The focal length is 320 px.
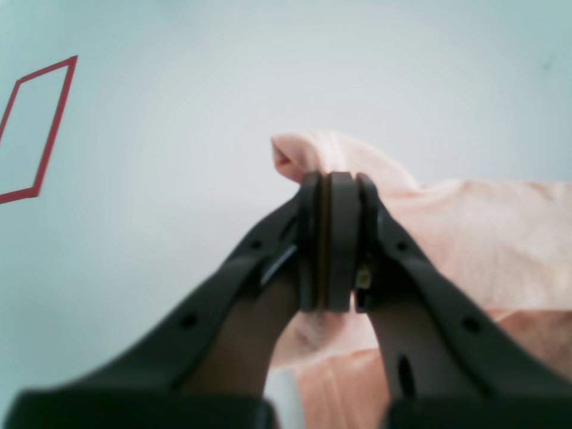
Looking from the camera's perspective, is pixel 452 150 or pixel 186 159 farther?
pixel 186 159

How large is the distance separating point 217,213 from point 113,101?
0.202m

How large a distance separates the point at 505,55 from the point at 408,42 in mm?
67

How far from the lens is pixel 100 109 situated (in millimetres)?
353

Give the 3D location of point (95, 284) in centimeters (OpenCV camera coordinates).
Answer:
(-13.9, 5.2, 26.0)

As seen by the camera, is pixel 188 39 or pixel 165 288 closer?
pixel 165 288

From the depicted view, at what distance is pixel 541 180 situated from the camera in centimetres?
15.1

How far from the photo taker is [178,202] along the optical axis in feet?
0.857

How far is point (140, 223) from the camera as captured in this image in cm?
26.9

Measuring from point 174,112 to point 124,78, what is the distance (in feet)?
0.327

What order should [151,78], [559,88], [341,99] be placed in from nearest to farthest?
[559,88] → [341,99] → [151,78]

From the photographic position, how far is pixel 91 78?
0.384 metres

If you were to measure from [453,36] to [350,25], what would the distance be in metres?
0.084

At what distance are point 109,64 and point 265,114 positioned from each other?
0.231 metres

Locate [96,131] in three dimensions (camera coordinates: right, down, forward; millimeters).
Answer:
(-180, -79, 339)

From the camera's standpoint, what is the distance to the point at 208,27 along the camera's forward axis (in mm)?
340

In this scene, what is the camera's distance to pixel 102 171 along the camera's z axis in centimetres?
31.3

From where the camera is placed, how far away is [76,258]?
0.278m

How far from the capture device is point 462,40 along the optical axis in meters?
0.207

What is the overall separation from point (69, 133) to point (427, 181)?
1.143 ft

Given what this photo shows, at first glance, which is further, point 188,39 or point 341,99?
point 188,39

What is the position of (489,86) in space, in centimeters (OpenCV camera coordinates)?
(12.6, -8.0, 18.6)

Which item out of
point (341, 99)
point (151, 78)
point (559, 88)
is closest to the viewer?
point (559, 88)
